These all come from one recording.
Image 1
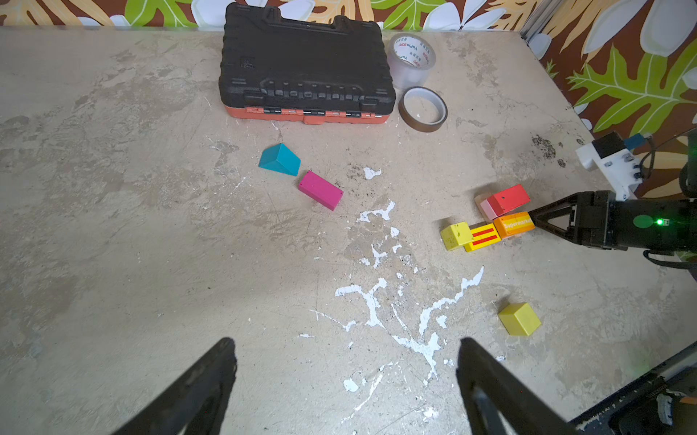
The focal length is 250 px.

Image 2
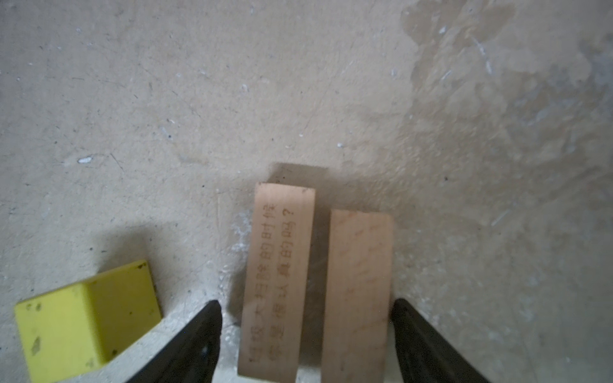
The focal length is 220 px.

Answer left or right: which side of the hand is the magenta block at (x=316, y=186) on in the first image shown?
left
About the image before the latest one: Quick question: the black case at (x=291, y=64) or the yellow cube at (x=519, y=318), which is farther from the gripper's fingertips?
black case
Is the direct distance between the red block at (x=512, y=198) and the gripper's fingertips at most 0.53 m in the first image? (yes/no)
yes
